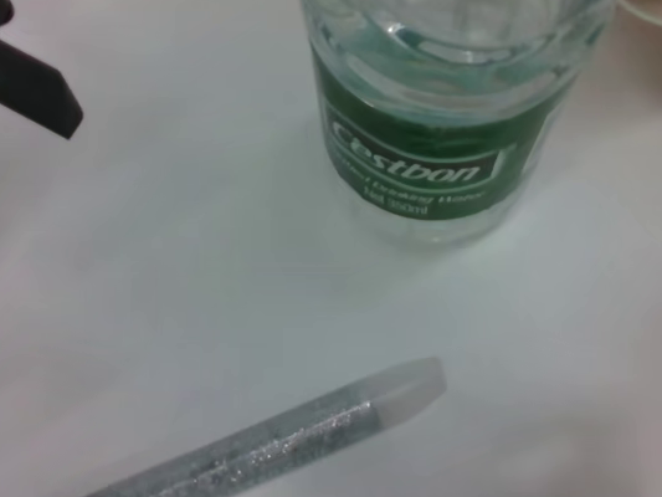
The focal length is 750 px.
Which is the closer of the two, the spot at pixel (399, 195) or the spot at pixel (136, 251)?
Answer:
The spot at pixel (399, 195)
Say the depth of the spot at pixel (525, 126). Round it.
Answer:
Approx. 6 in
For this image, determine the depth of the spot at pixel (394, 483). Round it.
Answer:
Approx. 8 in
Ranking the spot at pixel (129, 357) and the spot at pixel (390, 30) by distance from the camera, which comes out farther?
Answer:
The spot at pixel (129, 357)
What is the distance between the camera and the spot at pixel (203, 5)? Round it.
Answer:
Approx. 10 in
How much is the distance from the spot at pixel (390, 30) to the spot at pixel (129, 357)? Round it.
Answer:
Approx. 5 in
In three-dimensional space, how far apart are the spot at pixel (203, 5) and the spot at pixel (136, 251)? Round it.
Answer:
Approx. 3 in
